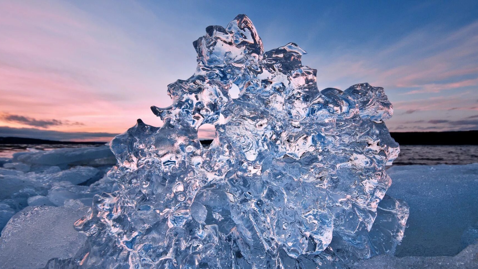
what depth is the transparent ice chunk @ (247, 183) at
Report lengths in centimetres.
48.6cm
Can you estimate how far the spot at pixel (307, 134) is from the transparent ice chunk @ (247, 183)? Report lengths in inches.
5.1in
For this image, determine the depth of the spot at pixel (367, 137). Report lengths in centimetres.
55.2cm
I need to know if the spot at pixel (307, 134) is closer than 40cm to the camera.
nope
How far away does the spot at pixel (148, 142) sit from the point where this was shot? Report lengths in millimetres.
497mm
